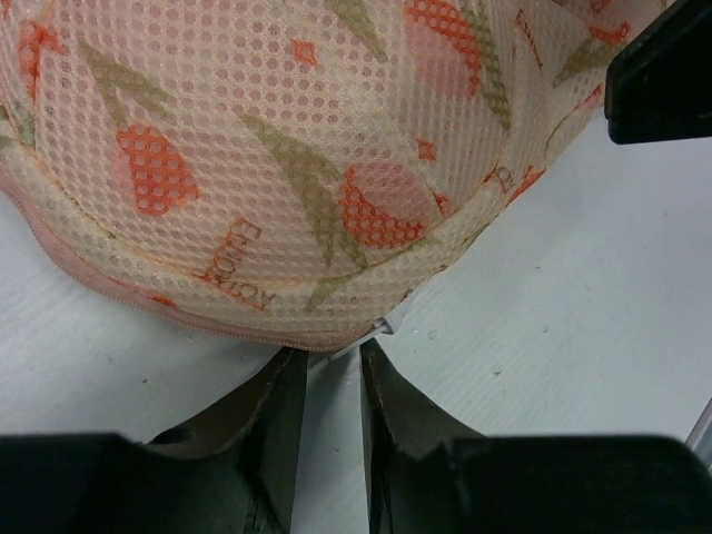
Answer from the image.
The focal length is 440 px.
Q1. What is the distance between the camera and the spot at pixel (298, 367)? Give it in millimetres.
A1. 129 mm

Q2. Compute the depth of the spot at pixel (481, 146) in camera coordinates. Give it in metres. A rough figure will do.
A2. 0.12 m

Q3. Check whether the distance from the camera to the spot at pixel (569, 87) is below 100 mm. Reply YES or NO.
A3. NO

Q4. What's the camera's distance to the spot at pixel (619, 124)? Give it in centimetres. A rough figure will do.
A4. 7 cm

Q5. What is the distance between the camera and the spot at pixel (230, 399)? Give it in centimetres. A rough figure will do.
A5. 9 cm

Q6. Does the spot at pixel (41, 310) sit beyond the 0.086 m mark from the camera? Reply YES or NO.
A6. YES

